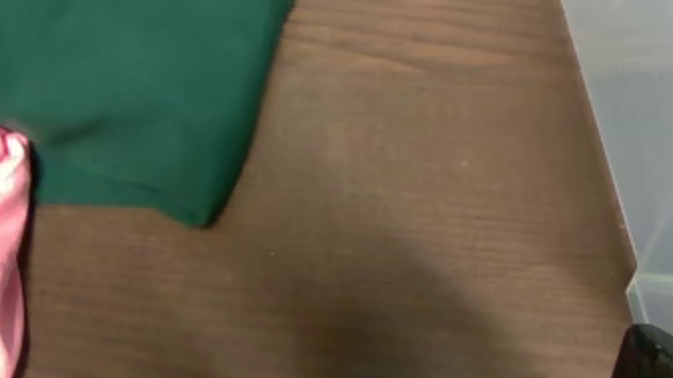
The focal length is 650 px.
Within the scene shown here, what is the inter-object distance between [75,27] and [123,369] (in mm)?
122

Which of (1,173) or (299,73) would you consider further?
(299,73)

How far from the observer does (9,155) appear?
228 mm

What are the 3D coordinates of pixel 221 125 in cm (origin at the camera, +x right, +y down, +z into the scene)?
(-4.5, -2.5, 24.7)

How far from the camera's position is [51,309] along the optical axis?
23.1 cm

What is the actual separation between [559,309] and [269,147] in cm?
13.0

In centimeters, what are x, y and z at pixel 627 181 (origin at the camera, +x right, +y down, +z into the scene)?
(11.1, -0.4, 25.7)

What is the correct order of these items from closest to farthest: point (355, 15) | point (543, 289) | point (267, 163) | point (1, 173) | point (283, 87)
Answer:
point (1, 173)
point (543, 289)
point (267, 163)
point (283, 87)
point (355, 15)

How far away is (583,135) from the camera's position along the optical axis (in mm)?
292

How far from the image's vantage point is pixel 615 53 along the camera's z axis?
24.7 cm

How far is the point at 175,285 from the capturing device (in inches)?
9.41

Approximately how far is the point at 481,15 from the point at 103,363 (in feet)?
0.81

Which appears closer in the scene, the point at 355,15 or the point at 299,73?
the point at 299,73

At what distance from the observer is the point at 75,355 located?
222 millimetres

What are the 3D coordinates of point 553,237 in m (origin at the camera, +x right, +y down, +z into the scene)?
(0.083, 0.018, 0.261)

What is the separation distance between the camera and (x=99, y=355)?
223 millimetres

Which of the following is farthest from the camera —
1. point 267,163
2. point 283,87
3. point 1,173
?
point 283,87

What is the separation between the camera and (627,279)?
25.1cm

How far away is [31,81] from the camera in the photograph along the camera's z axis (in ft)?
0.71

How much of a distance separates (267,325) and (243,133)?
7.7 cm

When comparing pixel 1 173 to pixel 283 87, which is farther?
pixel 283 87

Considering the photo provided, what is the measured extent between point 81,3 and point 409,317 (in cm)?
16.6
